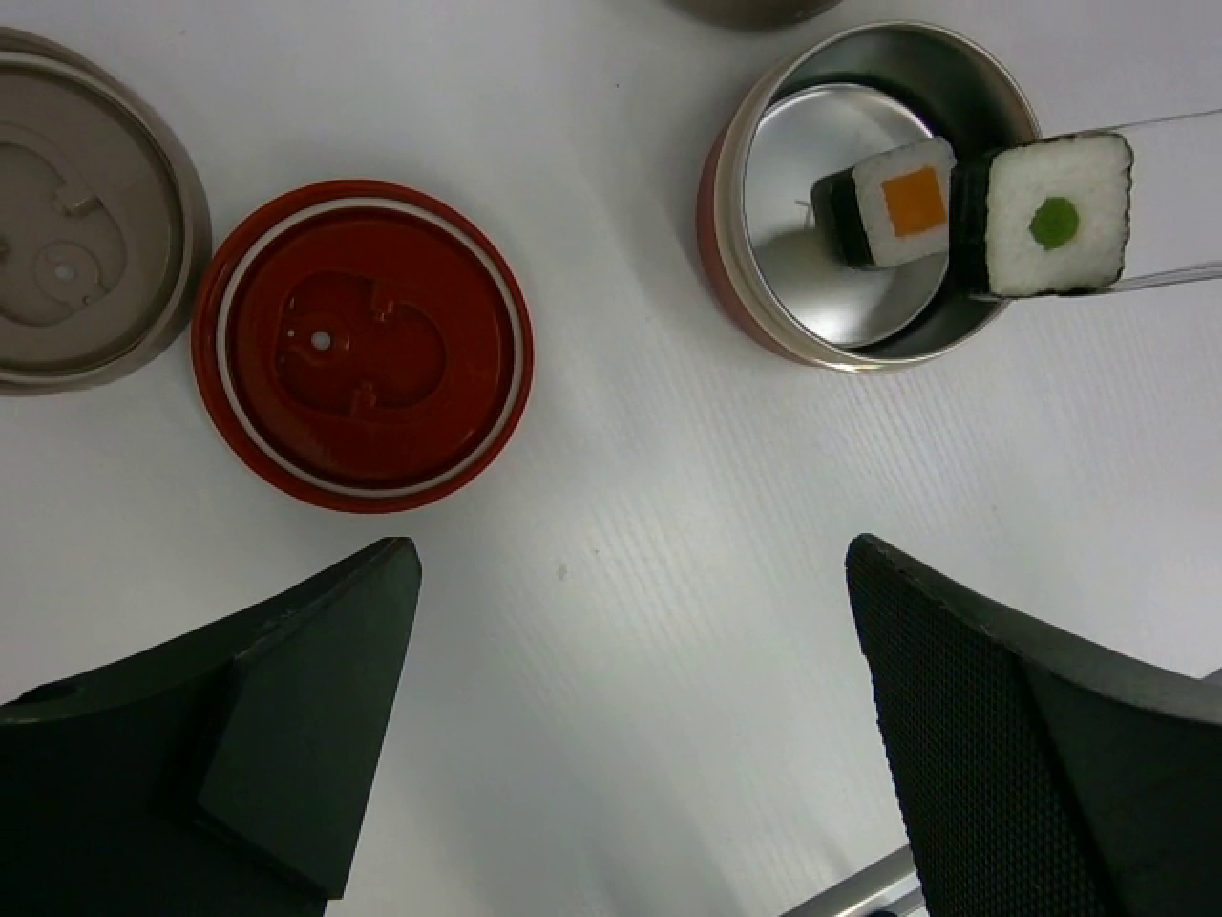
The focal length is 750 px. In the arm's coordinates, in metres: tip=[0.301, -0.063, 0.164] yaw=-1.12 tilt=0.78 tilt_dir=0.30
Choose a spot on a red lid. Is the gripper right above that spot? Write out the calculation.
Red lid: at (363, 352)
Spot straight below the gripper: (578, 471)
Gap right in the picture ≈ -0.079 m
Gap up in the picture ≈ 0.047 m
Picture right, in the arm's axes = (cos(yaw), sin(yaw)) = (cos(-1.12), sin(-1.12)) = (0.436, -0.900)
Picture up, in the arm's axes = (-sin(yaw), cos(yaw)) = (0.900, 0.436)
Move = gap right * picture right + gap up * picture up = -0.079 * (0.436, -0.900) + 0.047 * (0.900, 0.436) = (0.008, 0.092) m
Goal = tip + move = (0.301, -0.063) + (0.008, 0.092) = (0.309, 0.029) m
Distance to move = sqrt(0.008^2 + 0.092^2) = 0.092 m
Lined up (within 0.02 m)? 0.092 >= 0.02, so no
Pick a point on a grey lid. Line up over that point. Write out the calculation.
Grey lid: at (104, 209)
Spot straight below the gripper: (578, 471)
Gap right in the picture ≈ -0.164 m
Gap up in the picture ≈ 0.096 m
Picture right, in the arm's axes = (cos(yaw), sin(yaw)) = (cos(-1.12), sin(-1.12)) = (0.436, -0.900)
Picture up, in the arm's axes = (-sin(yaw), cos(yaw)) = (0.900, 0.436)
Move = gap right * picture right + gap up * picture up = -0.164 * (0.436, -0.900) + 0.096 * (0.900, 0.436) = (0.015, 0.189) m
Goal = tip + move = (0.301, -0.063) + (0.015, 0.189) = (0.316, 0.126) m
Distance to move = sqrt(0.015^2 + 0.189^2) = 0.190 m
Lined up already (within 0.02 m)? 0.190 >= 0.02, so no
